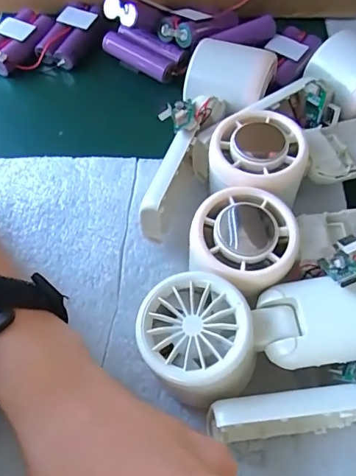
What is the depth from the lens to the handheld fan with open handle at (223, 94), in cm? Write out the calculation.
Edges: (241, 45), (157, 242)
Actual span parallel to the image plane ≈ 14.4 cm
Span in the image = √((241 − 157)² + (242 − 45)²) = 214 px
Focal length ≈ 470 px
Distance = focal length × actual span ÷ span in the image = 470 × 14.4 ÷ 214 = 31.6 cm
